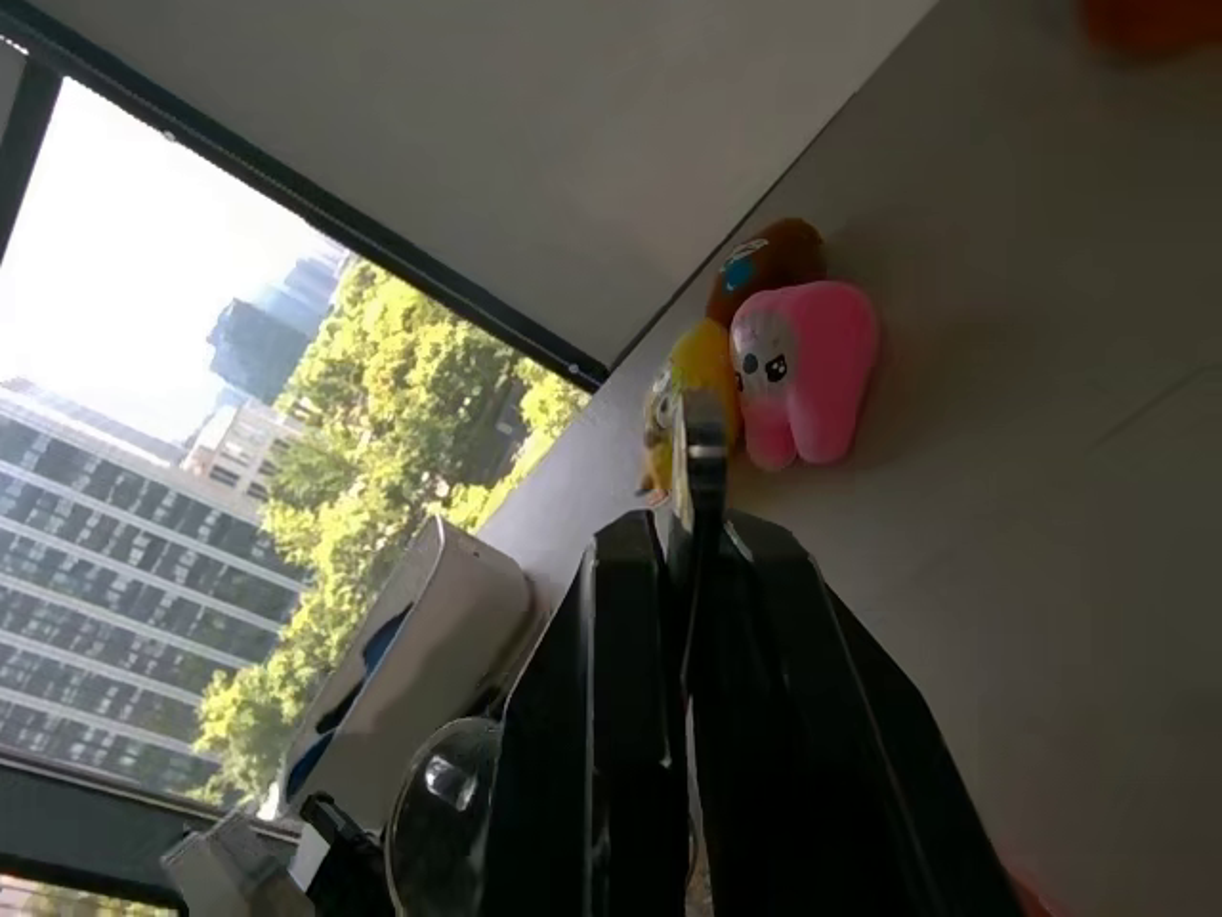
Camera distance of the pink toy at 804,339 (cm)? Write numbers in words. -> thirty-six centimetres
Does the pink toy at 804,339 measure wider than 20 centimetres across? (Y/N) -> N
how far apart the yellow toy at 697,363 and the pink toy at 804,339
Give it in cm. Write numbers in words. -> eight centimetres
